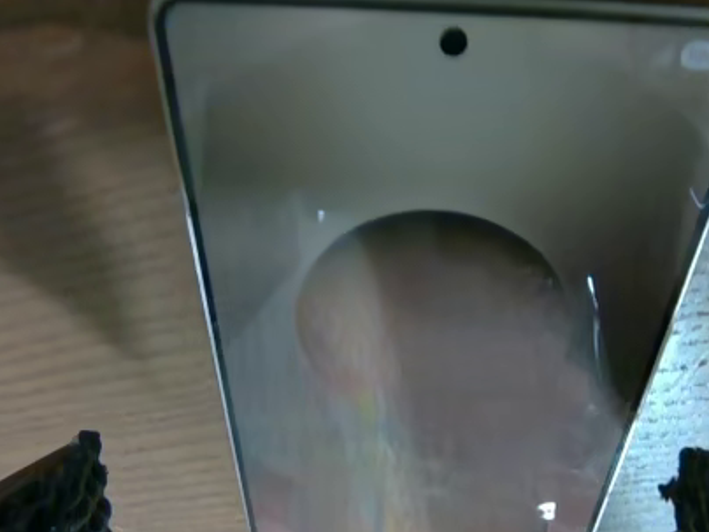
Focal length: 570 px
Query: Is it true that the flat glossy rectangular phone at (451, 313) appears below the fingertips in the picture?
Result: no
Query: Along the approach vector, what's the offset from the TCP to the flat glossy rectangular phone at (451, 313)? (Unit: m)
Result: 0.013
